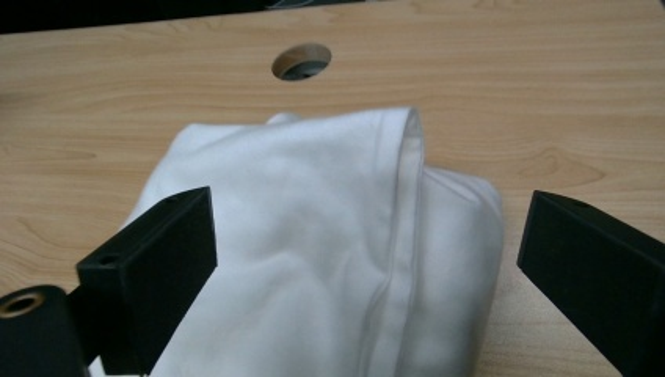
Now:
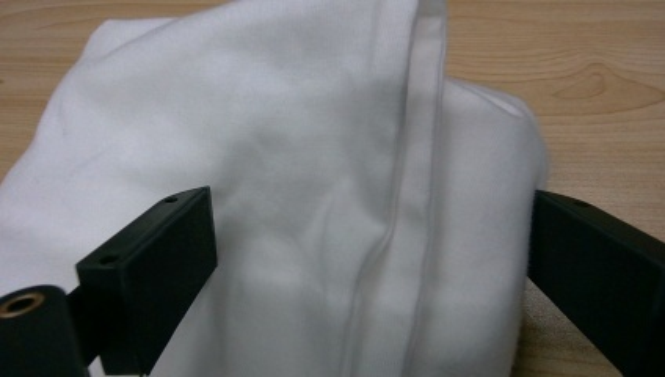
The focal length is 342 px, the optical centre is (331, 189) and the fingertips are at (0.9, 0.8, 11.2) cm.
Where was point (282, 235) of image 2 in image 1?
[316, 279]
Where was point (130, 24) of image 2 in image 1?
[211, 129]
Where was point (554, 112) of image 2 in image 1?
[518, 186]
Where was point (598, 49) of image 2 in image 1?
[553, 137]
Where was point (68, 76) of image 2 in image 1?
[163, 163]
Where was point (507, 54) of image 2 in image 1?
[484, 138]
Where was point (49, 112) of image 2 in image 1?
[149, 188]
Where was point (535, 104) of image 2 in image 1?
[505, 180]
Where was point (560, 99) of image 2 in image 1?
[523, 176]
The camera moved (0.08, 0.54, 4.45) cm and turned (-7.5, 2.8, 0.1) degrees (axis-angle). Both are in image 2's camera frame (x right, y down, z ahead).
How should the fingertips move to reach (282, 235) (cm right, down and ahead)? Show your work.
Same point in image 1: (316, 279)
Lens distortion: small
With the camera's turn undone = (316, 279) rotated by (7.5, -2.8, -0.1) degrees = (300, 233)
Parallax in x = 300 − 282 = 18 px
Pixels from centre = 300 − 331 = -31 px
Depth = (focal length × move right − pixels from centre × move ahead) ÷ parallax = (342 × 0.08 − (-31) × 4.45) ÷ 18 = (27.36 − (-137.95)) ÷ 18 = 165.31 ÷ 18 = 9.2 cm
Right of the camera = (x − centre x) × depth ÷ focal length = (282 − 331) × 9.2 ÷ 342 = -1.3 cm
Down from the camera = (y − centre y) × depth ÷ focal length = (235 − 189) × 9.2 ÷ 342 = 1.2 cm
From the fingertips = (right, down, depth) − fingertips = (-1.3, 1.2, 9.2) − (0.9, 0.8, 11.2) = (-2.2, 0.4, -2.0) cm
Between the fingers? maybe
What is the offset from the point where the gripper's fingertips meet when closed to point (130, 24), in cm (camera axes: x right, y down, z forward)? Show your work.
Same point in image 1: (211, 129)
Lens distortion: small
With the camera's turn undone = (211, 129) rotated by (7.5, -2.8, -0.1) degrees = (187, 80)
Parallax in x = 187 − 130 = 57 px
Pixels from centre = 187 − 331 = -144 px
Depth = (focal length × move right − pixels from centre × move ahead) ÷ parallax = (342 × 0.08 − (-144) × 4.45) ÷ 57 = (27.36 − (-640.8)) ÷ 57 = 668.16 ÷ 57 = 11.7 cm
Right of the camera = (x − centre x) × depth ÷ focal length = (130 − 331) × 11.7 ÷ 342 = -6.9 cm
Down from the camera = (y − centre y) × depth ÷ focal length = (24 − 189) × 11.7 ÷ 342 = -5.6 cm
From the fingertips = (right, down, depth) − fingertips = (-6.9, -5.6, 11.7) − (0.9, 0.8, 11.2) = (-7.8, -6.4, 0.5) cm
Between the fingers? no
